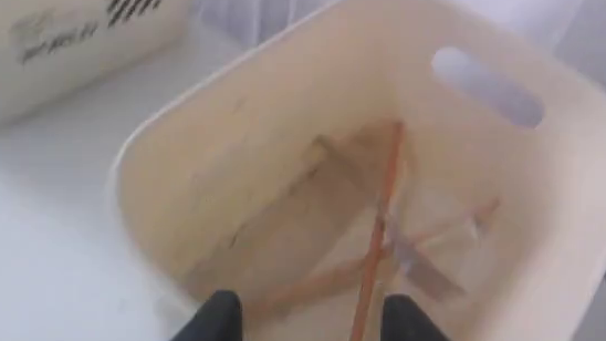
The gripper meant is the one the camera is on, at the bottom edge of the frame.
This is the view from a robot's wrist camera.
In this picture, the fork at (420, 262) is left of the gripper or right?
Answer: right
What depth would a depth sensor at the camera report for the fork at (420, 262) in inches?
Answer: 15.1
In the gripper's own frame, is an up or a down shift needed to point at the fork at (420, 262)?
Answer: down
